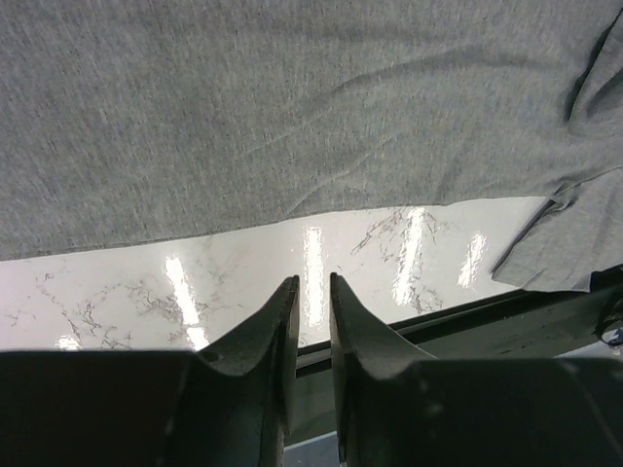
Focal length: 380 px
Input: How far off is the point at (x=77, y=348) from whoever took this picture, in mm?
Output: The point at (x=77, y=348) has a depth from the camera of 235 mm.
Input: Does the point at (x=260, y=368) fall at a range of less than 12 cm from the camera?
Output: yes
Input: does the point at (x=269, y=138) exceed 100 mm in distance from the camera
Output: yes
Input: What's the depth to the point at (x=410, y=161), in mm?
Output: Measured from the camera, the point at (x=410, y=161) is 226 mm away.
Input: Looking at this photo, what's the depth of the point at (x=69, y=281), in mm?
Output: The range from the camera to the point at (x=69, y=281) is 205 mm.
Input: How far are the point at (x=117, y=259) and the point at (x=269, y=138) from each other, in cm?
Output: The straight-line distance between the point at (x=117, y=259) and the point at (x=269, y=138) is 10.6 cm.
